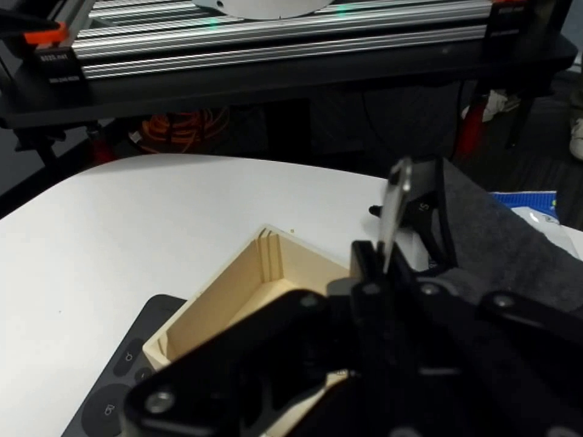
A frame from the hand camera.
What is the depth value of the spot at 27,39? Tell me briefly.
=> The spot at 27,39 sits 0.45 meters from the camera.
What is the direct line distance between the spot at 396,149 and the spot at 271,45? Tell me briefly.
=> The real-world distance between the spot at 396,149 and the spot at 271,45 is approximately 1.27 meters.
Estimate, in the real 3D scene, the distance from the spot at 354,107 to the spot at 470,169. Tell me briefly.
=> The spot at 354,107 and the spot at 470,169 are 0.56 meters apart.
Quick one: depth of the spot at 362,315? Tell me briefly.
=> The estimated depth of the spot at 362,315 from the camera is 0.11 meters.
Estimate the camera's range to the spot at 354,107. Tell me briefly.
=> The spot at 354,107 has a depth from the camera of 1.87 meters.
